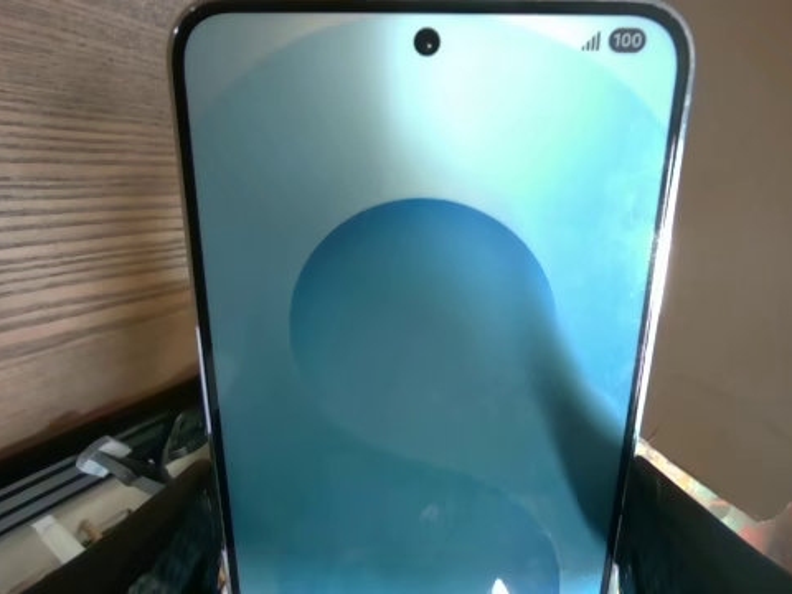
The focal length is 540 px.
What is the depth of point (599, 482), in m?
0.088
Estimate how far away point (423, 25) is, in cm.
7.0
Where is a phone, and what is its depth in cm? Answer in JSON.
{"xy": [431, 142], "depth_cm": 7.4}
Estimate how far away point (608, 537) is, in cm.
9.1
